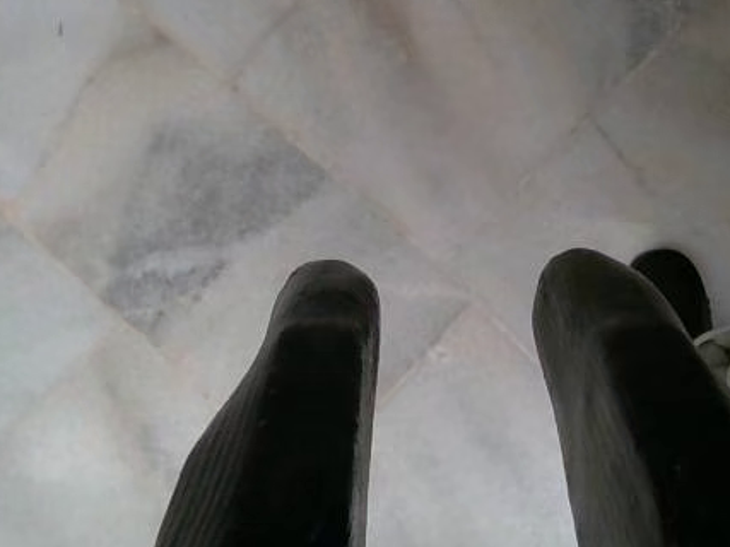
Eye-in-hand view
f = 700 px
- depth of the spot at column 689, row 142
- Roughly 60.8 centimetres.
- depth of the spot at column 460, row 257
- Roughly 65.7 centimetres.
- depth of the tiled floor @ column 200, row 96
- Roughly 70.1 centimetres.
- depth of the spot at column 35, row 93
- Roughly 74.3 centimetres.
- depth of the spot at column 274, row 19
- Roughly 67.9 centimetres.
